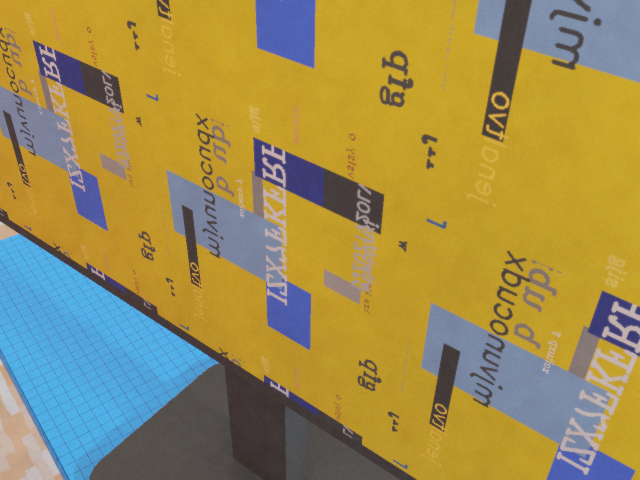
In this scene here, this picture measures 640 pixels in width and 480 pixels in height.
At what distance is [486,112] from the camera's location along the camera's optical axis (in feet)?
0.889

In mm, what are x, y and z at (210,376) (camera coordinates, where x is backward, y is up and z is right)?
(-653, -121, -97)

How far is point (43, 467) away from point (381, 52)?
1.288 m

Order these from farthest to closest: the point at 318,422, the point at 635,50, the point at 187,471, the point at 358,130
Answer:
the point at 187,471 → the point at 318,422 → the point at 358,130 → the point at 635,50

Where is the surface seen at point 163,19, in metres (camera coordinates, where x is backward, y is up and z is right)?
(-0.357, 0.107, -0.076)

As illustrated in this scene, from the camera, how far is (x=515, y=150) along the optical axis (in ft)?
0.891

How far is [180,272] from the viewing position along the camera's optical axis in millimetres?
471

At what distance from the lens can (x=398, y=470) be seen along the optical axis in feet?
1.410

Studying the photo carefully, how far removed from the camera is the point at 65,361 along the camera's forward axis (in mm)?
676

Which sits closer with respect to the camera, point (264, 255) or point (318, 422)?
point (264, 255)

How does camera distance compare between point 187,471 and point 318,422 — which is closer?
point 318,422

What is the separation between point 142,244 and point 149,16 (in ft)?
0.552

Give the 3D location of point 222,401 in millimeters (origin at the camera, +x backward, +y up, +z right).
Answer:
(-632, -138, -83)

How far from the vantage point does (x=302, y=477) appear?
0.574 meters

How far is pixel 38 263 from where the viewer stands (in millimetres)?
781

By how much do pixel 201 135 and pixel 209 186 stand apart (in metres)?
0.031

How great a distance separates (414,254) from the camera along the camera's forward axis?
0.331m

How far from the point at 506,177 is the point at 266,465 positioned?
0.357 metres

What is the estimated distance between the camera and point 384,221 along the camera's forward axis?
333 mm

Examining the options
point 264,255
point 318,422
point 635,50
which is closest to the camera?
point 635,50

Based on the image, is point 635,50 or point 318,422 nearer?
point 635,50

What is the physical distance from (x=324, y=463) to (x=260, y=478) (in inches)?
2.04

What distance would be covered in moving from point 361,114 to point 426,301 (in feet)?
0.305
